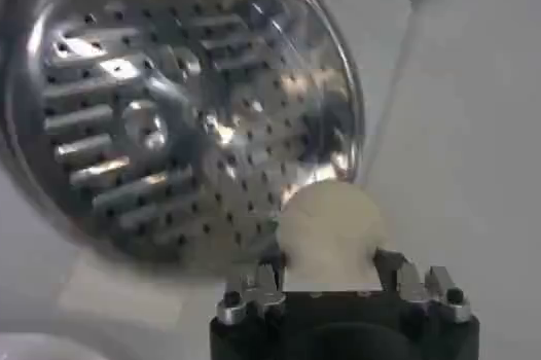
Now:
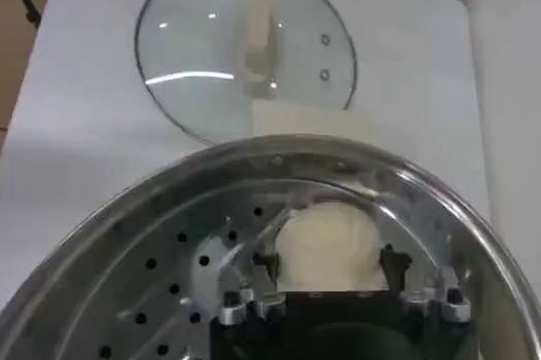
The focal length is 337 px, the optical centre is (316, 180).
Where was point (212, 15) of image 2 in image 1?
out of view
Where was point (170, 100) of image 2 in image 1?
out of view
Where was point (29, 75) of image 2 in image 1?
out of view
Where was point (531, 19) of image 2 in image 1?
[446, 26]
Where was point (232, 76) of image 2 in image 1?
out of view
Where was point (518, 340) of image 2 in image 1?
[346, 135]
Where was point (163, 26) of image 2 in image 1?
out of view
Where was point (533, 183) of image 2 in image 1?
[405, 130]
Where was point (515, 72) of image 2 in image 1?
[424, 59]
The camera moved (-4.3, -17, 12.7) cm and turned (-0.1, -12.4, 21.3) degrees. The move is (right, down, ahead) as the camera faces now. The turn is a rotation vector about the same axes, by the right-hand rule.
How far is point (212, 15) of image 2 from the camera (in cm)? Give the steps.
In image 1: out of view, so can't triangulate
Depth by eye ≈ 44.9 cm
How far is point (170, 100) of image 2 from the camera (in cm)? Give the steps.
In image 1: out of view, so can't triangulate
Depth by eye ≈ 40.4 cm
